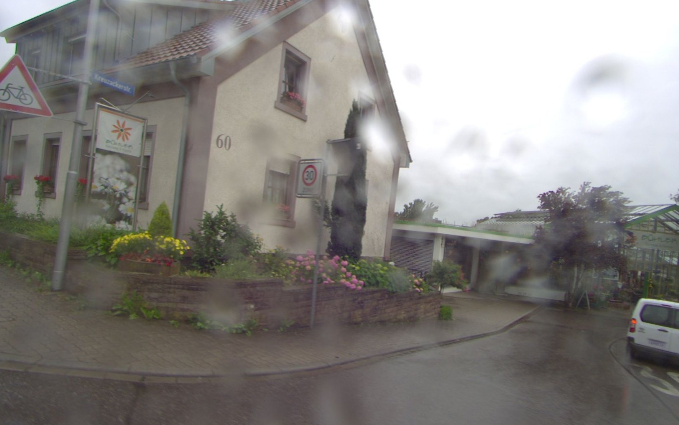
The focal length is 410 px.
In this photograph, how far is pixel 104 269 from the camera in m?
6.55

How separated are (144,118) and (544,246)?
793 inches

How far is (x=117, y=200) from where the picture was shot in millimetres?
8132

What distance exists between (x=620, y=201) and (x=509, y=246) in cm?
641

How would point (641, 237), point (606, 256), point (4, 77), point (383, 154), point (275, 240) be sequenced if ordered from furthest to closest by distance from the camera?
point (641, 237) > point (606, 256) > point (383, 154) > point (275, 240) > point (4, 77)

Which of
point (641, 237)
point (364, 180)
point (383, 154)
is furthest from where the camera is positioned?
point (641, 237)

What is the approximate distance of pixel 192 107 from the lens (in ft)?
27.8

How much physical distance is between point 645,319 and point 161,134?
13.7m

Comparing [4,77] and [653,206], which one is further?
[653,206]

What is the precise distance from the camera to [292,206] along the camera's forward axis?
1097 centimetres

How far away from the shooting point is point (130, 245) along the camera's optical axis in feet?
21.3

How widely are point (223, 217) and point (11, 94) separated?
3.64 meters

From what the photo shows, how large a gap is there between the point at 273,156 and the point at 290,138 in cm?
70

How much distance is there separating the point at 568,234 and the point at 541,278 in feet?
19.4

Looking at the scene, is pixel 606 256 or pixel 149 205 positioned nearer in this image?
pixel 149 205

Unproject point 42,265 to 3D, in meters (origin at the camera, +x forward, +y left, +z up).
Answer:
(6.42, 4.62, -0.81)

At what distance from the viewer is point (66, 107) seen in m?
11.7

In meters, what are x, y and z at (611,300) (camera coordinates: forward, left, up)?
(25.06, -17.26, -5.40)

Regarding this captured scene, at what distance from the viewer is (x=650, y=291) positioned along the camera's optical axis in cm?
2613

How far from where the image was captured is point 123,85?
6529mm

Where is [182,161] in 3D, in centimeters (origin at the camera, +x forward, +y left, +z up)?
(835, 318, 98)

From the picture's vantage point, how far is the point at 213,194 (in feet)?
29.2

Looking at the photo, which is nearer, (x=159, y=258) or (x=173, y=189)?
(x=159, y=258)
